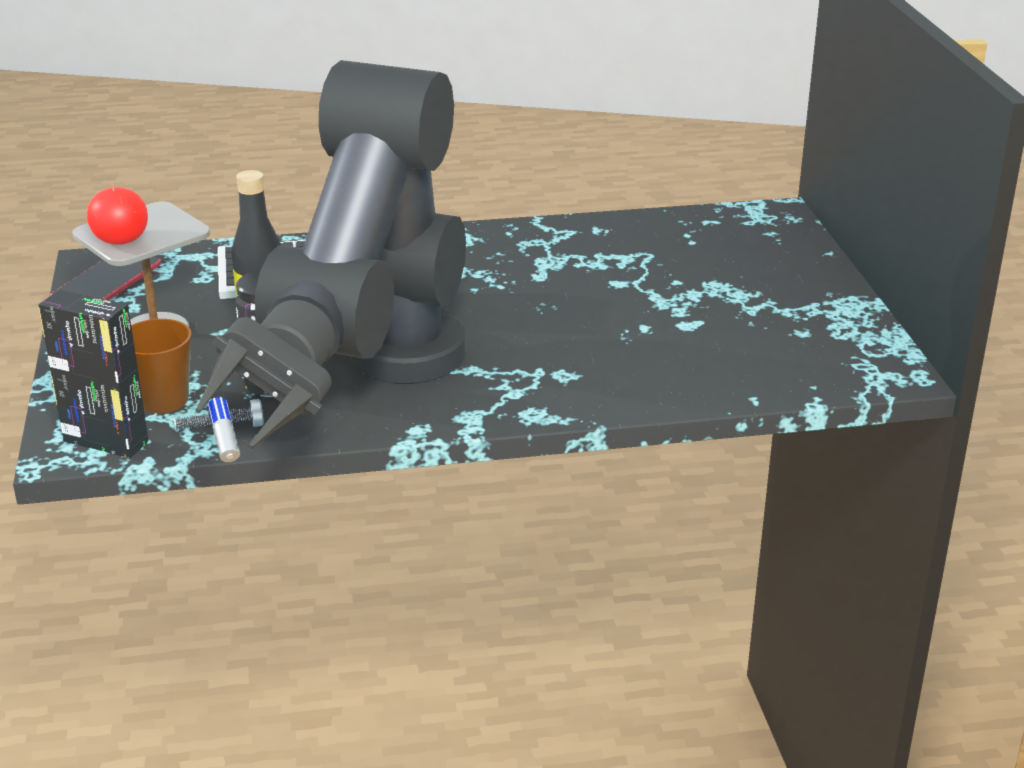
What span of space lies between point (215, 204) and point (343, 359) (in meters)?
2.743

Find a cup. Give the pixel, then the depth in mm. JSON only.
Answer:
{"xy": [163, 363], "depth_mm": 1706}

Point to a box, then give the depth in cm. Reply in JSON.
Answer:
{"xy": [94, 372], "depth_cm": 162.5}

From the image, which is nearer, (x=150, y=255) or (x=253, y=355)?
(x=253, y=355)

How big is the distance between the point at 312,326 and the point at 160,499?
1788mm

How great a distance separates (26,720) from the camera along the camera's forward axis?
266.1 centimetres

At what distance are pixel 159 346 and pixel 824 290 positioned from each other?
0.855 meters

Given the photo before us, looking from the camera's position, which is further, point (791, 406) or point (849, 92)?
point (849, 92)

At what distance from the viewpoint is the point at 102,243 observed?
1.802m

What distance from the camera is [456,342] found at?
5.965ft

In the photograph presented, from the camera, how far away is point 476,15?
4.996 m

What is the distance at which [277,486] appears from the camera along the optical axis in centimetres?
325.9

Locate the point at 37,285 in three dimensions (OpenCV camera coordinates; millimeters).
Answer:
(-1254, -260, 4037)

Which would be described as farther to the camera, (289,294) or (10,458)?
(10,458)

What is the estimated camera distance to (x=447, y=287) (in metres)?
1.778

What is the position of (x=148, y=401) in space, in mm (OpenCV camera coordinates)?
(-414, 20, 1739)

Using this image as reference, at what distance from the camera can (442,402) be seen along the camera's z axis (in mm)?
1769

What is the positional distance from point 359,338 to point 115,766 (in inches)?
50.79

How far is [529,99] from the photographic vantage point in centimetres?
511.3
